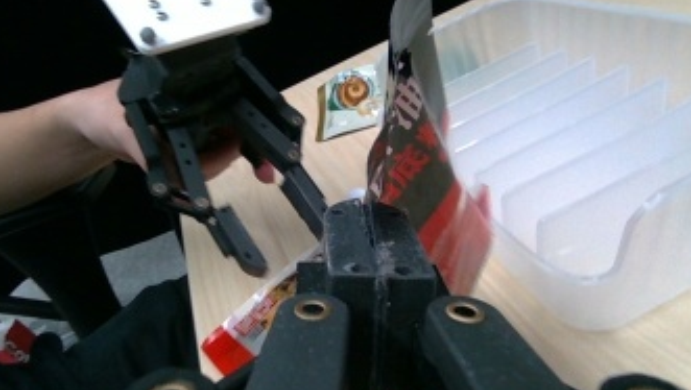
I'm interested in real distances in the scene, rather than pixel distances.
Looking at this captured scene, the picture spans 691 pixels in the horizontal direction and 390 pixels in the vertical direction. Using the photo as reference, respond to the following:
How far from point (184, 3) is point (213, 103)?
57 mm

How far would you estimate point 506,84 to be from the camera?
12.44 inches

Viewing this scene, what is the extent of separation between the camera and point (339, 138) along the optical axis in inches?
18.10

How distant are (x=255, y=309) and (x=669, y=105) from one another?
27.8cm

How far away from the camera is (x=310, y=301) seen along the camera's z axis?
0.237ft

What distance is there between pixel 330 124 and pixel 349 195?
4.86 inches

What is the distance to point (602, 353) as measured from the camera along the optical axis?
0.725 ft

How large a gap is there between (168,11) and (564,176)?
8.21 inches

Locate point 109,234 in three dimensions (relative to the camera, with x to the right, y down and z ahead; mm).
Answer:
(-673, 113, 1245)

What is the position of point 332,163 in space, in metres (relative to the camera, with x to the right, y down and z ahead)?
(-0.012, -0.029, 0.429)

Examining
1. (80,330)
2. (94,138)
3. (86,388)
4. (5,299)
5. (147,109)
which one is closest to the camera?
(147,109)

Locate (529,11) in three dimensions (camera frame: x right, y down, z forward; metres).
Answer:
(0.137, -0.138, 0.350)

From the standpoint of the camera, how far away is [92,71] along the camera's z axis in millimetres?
1025

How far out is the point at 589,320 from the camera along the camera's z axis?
0.218 m

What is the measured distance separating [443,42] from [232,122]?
0.192m

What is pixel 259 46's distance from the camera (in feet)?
3.591

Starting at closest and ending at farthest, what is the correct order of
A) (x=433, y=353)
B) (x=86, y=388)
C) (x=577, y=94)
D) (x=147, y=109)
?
(x=433, y=353), (x=147, y=109), (x=577, y=94), (x=86, y=388)

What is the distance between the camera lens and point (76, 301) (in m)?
0.512

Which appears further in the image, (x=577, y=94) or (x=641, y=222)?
(x=577, y=94)

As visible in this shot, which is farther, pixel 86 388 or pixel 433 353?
pixel 86 388

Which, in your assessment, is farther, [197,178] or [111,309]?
[111,309]

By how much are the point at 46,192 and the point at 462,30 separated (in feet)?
1.287

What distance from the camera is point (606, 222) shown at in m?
0.221
